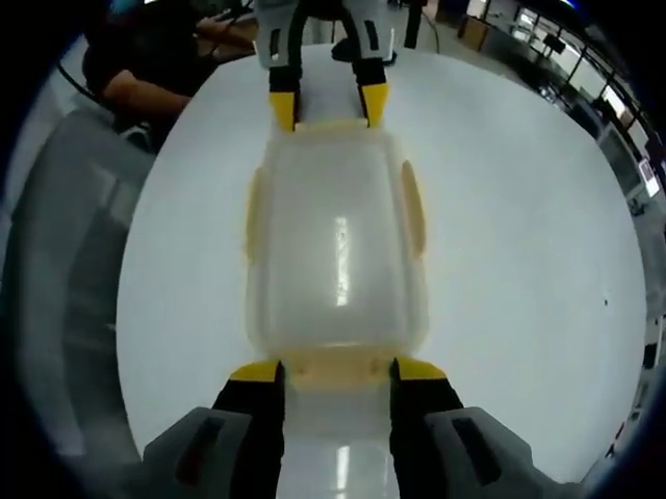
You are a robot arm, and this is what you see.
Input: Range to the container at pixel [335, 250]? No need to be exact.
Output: 6 in
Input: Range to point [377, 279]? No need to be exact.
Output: 5 in
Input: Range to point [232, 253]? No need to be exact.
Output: 6 in
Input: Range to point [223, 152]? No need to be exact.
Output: 7 in
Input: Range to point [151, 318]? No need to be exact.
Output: 5 in
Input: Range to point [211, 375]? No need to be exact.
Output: 5 in
